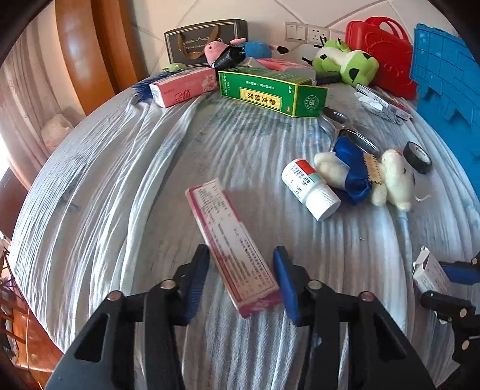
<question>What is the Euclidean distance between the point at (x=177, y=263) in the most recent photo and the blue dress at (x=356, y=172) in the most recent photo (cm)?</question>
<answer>About 15.7cm</answer>
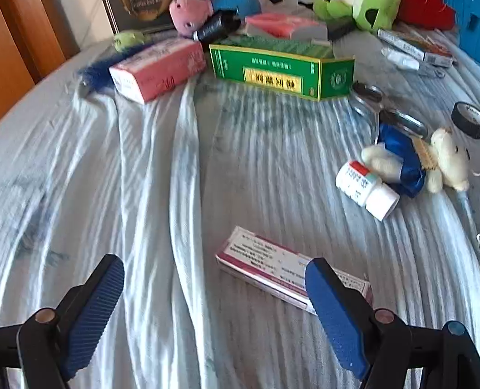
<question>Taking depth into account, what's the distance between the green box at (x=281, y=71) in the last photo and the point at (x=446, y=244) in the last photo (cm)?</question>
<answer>About 25.8cm</answer>
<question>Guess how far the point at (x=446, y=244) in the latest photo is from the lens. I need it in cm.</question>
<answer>About 17.6cm</answer>
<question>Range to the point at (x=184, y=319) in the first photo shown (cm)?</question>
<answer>About 6.4cm</answer>
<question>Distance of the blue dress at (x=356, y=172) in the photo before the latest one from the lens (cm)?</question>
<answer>About 12.6cm</answer>
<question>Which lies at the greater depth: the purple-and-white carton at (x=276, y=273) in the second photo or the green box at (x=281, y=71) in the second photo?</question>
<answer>The green box</answer>
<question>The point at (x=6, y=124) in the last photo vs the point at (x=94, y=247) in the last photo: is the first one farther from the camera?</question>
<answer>Yep</answer>
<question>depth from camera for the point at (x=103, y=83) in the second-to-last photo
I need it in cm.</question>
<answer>About 52.6cm</answer>
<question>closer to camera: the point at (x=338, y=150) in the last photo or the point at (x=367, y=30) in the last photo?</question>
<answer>The point at (x=338, y=150) in the last photo</answer>
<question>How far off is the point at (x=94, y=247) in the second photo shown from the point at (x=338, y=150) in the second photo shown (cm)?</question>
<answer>About 23.9cm</answer>
